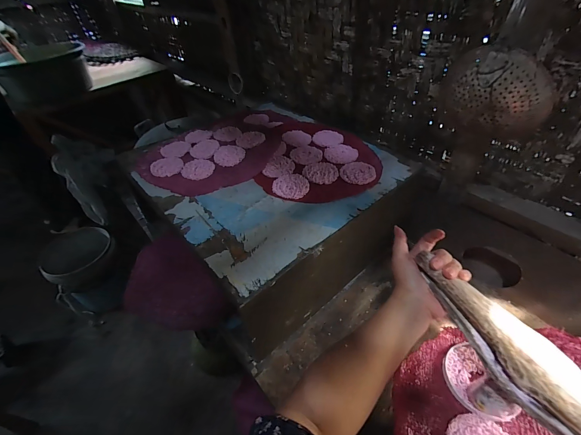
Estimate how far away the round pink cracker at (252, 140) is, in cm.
76.6
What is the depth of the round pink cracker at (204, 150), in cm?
75.1
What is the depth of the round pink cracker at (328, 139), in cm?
77.4
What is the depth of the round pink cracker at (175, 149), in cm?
76.8
